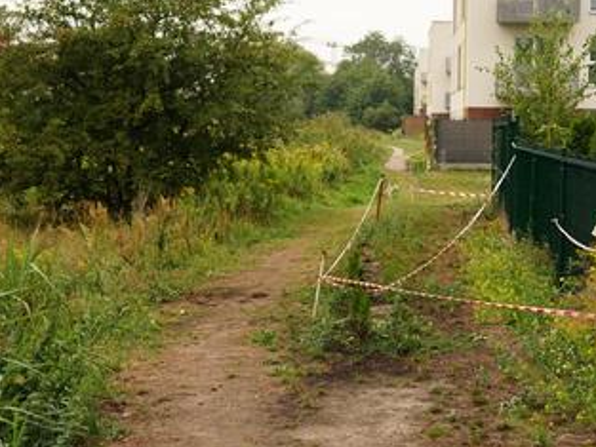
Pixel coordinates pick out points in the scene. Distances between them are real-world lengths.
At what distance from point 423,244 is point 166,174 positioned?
3.68 metres

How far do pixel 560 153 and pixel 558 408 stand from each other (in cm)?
548

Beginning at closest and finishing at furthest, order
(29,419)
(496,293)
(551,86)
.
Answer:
1. (29,419)
2. (496,293)
3. (551,86)

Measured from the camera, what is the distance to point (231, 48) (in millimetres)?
17177

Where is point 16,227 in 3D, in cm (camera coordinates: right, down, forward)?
(-375, 5, 1704)

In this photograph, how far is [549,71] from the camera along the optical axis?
2729cm

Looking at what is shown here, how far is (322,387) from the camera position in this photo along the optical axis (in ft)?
27.7

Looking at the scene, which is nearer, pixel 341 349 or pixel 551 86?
pixel 341 349

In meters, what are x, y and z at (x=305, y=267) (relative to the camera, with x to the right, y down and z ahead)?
(0.09, 0.52, 14.93)

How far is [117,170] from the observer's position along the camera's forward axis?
17.3 m

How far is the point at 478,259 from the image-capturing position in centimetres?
1372

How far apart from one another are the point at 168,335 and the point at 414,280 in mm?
3236

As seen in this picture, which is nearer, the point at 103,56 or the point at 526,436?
the point at 526,436

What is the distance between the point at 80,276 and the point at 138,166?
5.40 m

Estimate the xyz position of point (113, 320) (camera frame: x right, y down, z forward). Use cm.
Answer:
(-152, 80, 1049)

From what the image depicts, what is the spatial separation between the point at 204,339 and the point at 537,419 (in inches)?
150

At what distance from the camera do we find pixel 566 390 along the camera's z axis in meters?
7.59

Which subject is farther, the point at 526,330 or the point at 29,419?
the point at 526,330

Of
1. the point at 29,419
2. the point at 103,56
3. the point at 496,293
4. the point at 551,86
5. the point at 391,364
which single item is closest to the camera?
the point at 29,419

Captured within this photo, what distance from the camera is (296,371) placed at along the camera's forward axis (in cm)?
892

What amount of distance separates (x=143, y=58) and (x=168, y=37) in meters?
0.51

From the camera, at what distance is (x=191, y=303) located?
12.4 m

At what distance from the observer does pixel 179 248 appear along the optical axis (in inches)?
595
